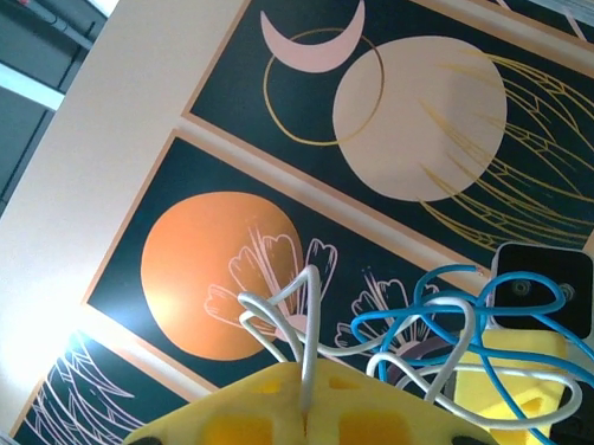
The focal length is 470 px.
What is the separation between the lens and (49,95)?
2136mm

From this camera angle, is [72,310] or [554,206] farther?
[72,310]

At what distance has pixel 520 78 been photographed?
672 millimetres

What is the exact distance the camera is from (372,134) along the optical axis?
0.703 meters

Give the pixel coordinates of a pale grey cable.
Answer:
[310, 317]

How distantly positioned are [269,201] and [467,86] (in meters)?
0.340

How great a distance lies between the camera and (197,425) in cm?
6.8

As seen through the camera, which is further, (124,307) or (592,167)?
(124,307)

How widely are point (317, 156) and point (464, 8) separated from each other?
1.017ft

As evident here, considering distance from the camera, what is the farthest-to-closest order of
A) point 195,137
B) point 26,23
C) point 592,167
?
point 26,23
point 195,137
point 592,167

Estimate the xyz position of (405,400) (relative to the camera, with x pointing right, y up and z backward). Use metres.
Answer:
(0.017, -0.028, -0.073)

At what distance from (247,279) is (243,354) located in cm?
11.3

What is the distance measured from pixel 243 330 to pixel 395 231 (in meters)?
0.274

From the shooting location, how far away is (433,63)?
69.4cm

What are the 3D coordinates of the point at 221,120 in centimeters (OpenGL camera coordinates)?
(-11.9, 16.3, -73.9)

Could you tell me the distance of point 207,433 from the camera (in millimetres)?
69

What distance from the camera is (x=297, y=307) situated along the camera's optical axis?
2.304 ft

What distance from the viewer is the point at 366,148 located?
0.703 m
